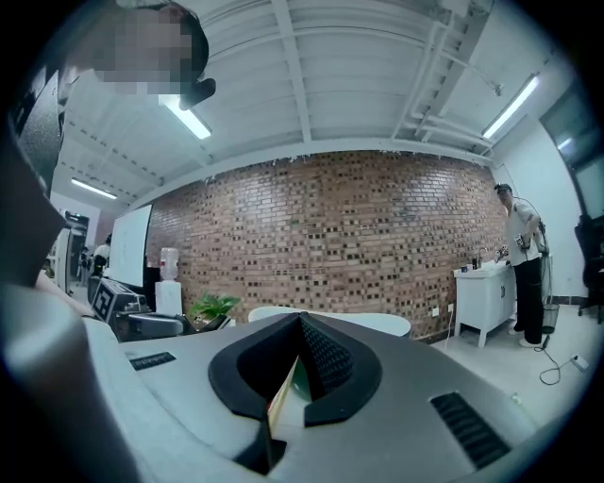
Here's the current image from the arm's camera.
**Question:** Which one is less deep in the scene, point (167, 229) or point (330, 115)?
**Answer:** Point (330, 115)

**Question:** Which is at less depth: point (179, 160) or point (228, 273)?
**Answer:** Point (228, 273)

**Question:** camera to point (287, 110) distance pls
**Answer:** 1.76 m

**Question:** Compute the depth of point (229, 164) in camera coordinates.
**Answer:** 2.30 m

